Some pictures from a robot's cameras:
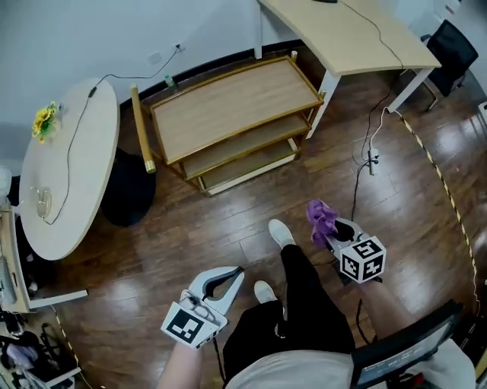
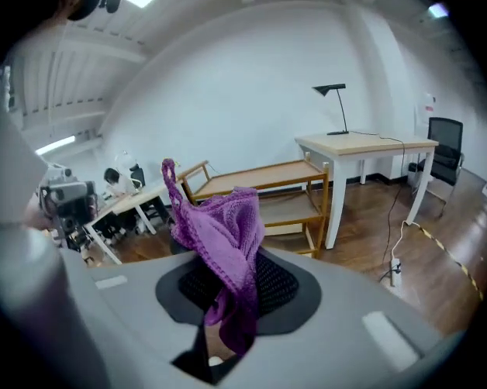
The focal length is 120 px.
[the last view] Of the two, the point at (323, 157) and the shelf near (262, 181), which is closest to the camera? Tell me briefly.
The closer one is the shelf near (262, 181).

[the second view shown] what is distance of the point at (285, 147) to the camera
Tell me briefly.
That's 4.0 feet.

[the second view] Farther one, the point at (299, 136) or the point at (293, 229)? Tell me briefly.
The farther one is the point at (299, 136).

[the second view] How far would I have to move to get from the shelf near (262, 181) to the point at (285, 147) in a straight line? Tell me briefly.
3.2 feet

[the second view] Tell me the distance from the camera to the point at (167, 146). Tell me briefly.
Maybe 5.0 feet.

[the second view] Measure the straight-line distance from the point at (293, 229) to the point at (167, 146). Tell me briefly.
They're about 6.5 feet apart.

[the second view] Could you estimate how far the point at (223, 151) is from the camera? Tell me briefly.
Close to 4.6 feet.

